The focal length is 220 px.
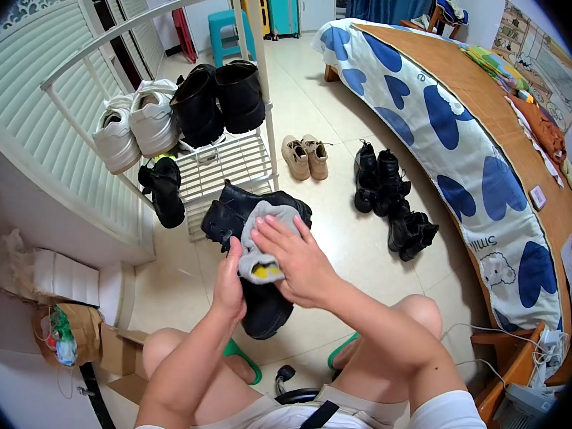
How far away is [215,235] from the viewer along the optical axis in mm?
309

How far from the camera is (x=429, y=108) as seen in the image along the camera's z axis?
2.149ft

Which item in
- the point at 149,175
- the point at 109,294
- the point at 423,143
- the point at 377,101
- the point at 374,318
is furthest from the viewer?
the point at 377,101

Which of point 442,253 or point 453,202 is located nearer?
point 453,202

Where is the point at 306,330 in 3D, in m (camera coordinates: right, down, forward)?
(0.076, 0.410, 0.703)

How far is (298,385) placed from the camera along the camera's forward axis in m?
0.604

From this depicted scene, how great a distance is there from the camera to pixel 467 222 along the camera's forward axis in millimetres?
637

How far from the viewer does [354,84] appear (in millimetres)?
985

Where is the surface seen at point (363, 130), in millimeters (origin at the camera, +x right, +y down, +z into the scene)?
(405, -430, 1032)

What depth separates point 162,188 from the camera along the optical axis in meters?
0.470

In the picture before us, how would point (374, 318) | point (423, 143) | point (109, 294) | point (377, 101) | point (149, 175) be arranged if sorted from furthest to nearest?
point (377, 101) → point (423, 143) → point (109, 294) → point (149, 175) → point (374, 318)

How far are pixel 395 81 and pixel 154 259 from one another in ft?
4.203

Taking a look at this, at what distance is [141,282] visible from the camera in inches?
28.77

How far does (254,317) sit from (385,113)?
102.0 cm

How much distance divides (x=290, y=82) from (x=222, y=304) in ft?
4.903

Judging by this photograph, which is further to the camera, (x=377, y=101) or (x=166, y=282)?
(x=377, y=101)

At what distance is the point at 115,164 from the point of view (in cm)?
32.4

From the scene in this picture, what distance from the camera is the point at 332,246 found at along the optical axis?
2.698 ft

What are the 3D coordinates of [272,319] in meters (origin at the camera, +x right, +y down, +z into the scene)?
(-0.021, 0.169, 0.326)

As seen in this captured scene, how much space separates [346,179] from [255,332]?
2.512 ft

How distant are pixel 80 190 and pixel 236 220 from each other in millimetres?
536

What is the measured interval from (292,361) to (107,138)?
0.836m
